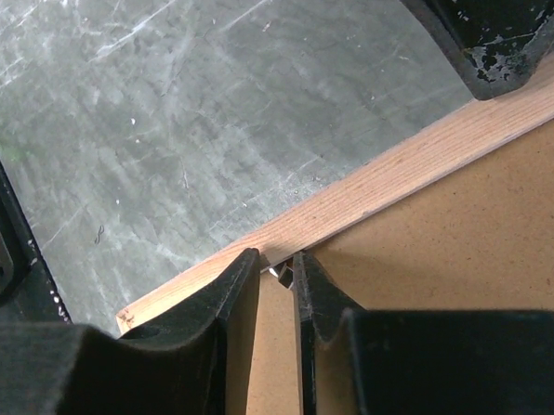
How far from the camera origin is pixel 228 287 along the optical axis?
10.4 centimetres

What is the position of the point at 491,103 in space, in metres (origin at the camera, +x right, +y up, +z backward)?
(0.064, 0.031, -0.117)

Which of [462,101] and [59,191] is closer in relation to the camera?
[462,101]

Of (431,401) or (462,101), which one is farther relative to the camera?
(462,101)

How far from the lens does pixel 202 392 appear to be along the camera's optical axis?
2.42 inches

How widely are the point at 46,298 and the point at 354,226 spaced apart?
216 mm

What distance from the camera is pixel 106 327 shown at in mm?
233

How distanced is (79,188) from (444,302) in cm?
20.9

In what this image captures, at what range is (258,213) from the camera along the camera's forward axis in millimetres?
177

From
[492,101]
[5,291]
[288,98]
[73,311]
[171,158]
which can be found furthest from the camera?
[5,291]

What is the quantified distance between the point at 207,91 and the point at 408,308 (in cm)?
12.9

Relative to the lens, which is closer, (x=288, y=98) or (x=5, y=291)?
(x=288, y=98)

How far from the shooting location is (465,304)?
125 millimetres

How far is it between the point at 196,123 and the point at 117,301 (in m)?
0.11

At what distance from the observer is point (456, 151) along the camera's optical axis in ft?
0.40

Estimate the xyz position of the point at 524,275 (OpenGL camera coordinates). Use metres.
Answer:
(0.073, -0.020, -0.116)

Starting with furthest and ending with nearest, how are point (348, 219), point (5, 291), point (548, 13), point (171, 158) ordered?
point (5, 291) > point (171, 158) > point (348, 219) > point (548, 13)

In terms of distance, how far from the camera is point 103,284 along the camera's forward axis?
233mm

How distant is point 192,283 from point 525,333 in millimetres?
166

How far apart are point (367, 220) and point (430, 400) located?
0.12 meters

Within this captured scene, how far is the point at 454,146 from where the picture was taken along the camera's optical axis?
0.12 metres

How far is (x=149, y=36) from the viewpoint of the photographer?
20.7 centimetres

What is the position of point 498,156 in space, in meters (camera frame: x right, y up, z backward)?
(0.067, 0.015, -0.118)
